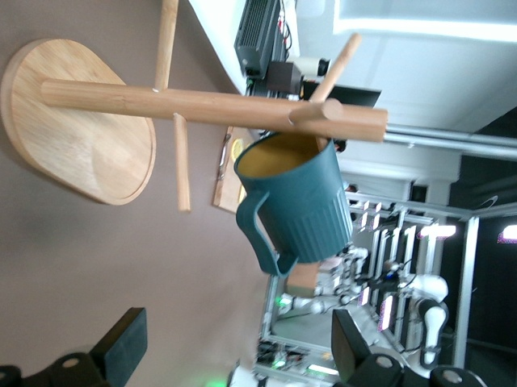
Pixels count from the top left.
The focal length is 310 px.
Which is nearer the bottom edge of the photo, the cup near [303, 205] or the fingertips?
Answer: The fingertips.
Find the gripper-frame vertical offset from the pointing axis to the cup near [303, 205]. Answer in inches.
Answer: 1.9 inches up.
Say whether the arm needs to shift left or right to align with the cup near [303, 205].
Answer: Right.
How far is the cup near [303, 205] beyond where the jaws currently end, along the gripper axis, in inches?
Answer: Roughly 3.0 inches.
